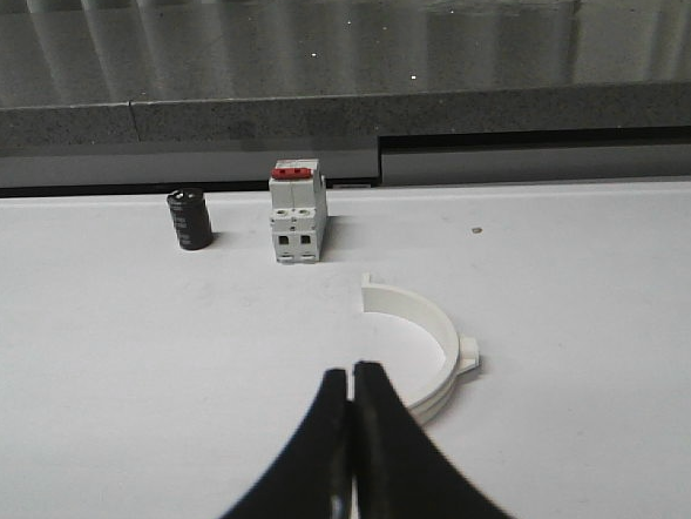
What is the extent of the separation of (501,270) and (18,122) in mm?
475

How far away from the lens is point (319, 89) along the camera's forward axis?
0.535 meters

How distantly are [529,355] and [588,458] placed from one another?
78mm

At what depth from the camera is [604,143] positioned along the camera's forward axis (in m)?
0.539

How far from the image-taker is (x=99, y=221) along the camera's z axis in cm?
55.3

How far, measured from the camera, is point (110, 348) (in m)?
0.392

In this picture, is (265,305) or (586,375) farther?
(265,305)

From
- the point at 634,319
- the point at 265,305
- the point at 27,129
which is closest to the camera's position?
the point at 634,319

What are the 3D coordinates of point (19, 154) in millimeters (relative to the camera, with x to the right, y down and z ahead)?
(-336, -108, 601)

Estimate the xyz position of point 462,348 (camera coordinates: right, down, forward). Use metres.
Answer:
(0.071, 0.053, 0.350)

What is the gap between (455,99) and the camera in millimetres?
504

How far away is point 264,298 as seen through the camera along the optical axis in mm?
427

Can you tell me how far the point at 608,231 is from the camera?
47.1 centimetres

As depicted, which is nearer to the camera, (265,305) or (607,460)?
(607,460)

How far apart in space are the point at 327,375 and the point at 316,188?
1.182ft

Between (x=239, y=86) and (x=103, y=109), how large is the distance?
12.8 centimetres

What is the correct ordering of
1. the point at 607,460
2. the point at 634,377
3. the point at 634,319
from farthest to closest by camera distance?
the point at 634,319 > the point at 634,377 > the point at 607,460

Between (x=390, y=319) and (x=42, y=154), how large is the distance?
422mm

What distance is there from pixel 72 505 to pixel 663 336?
349 mm

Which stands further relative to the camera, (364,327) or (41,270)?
(41,270)

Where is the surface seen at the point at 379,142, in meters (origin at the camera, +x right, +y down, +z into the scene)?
(0.033, -0.113, 0.556)

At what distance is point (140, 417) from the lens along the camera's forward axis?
1.109ft

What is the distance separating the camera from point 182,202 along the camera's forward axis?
47.1 centimetres
